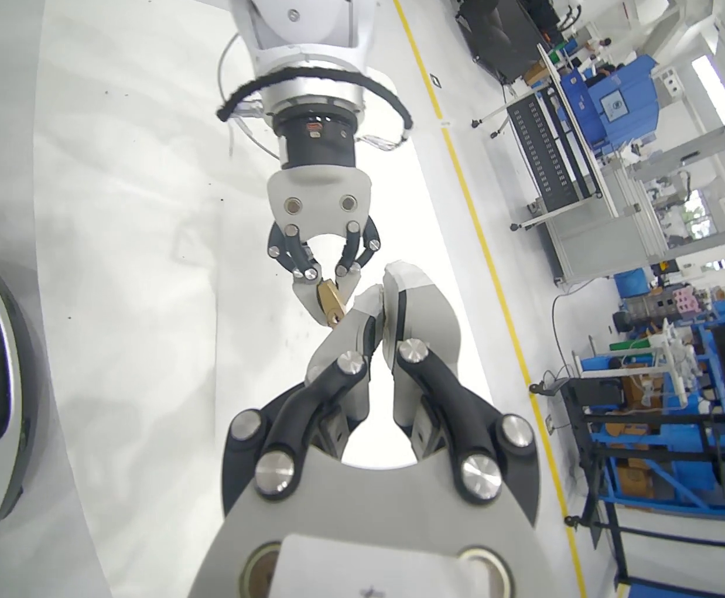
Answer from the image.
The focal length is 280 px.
**ok so the spot at pixel x=664, y=398 and the lock seen at x=329, y=300, which one is further away from the camera in this shot**
The spot at pixel x=664, y=398

**Is the spot at pixel x=471, y=386 less than 0.42m out from the lens? Answer yes or no.**
No

**What's the distance to the spot at pixel x=231, y=148 from the camera position? Roughly is fine.**
0.4m

